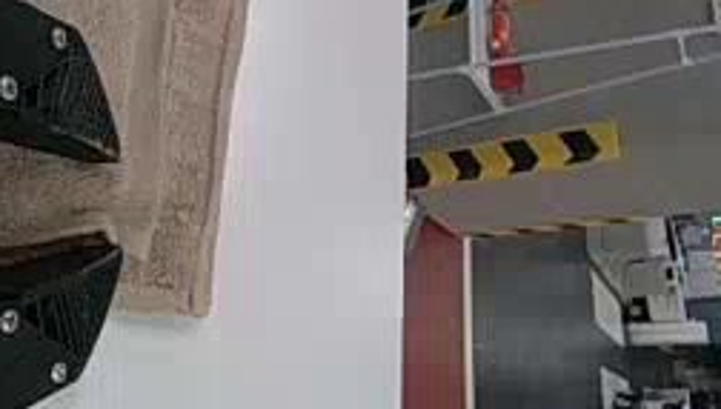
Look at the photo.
Prompt: I'd like to know which is nearer the camera: the spot at pixel [316, 101] or the spot at pixel [550, 155].
Response: I'd say the spot at pixel [316, 101].

Prompt: At what distance from the camera does the spot at pixel [567, 7] appear?
Response: About 215.1 cm.

Prompt: what depth is the spot at pixel [361, 18] at
Response: It's about 40.0 cm away.

Prompt: please estimate depth for the spot at pixel [64, 10]
Response: The spot at pixel [64, 10] sits about 19.8 cm away.

Prompt: Estimate the distance from the camera to the spot at pixel [218, 195].
Response: That's 24.8 cm.

